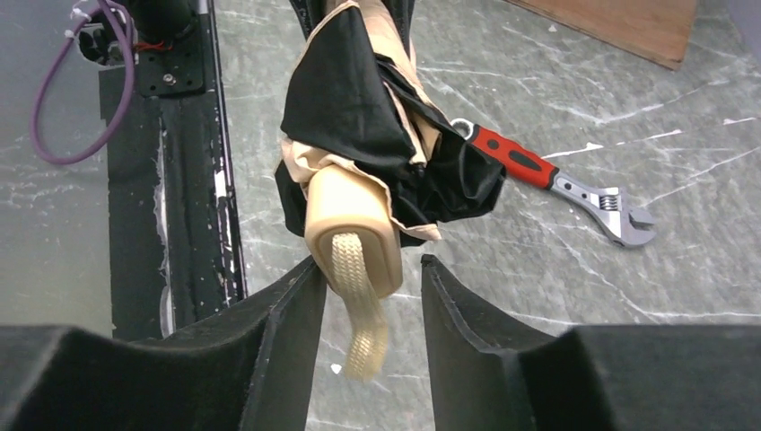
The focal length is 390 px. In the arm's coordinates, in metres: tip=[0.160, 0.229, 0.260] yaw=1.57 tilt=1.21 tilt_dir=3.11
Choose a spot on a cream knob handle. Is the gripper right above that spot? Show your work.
Cream knob handle: pixel (353, 219)
Going straight down, the gripper lands at: (372, 262)
Offset right in the picture ≈ -0.007 m
Offset up in the picture ≈ 0.003 m
Picture right, in the arm's axes = (cos(yaw), sin(yaw)) = (cos(1.57), sin(1.57)) = (0.001, 1.000)
Picture up, in the arm's axes = (-sin(yaw), cos(yaw)) = (-1.000, 0.001)
Move = offset right × picture right + offset up × picture up = -0.007 × (0.001, 1.000) + 0.003 × (-1.000, 0.001) = (-0.003, -0.007) m
Target = tip + move = (0.160, 0.229) + (-0.003, -0.007) = (0.157, 0.222) m
Length of the move = √((-0.003)² + (-0.007)²) = 0.008 m
Lined up (within 0.02 m)? 0.008 < 0.02, so yes
